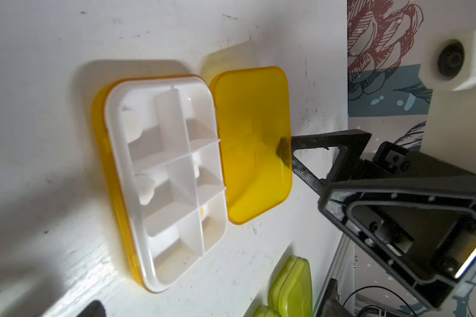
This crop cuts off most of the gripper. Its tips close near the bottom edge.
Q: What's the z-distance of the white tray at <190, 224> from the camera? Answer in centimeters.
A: about 14.2 cm
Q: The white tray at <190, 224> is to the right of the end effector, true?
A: no
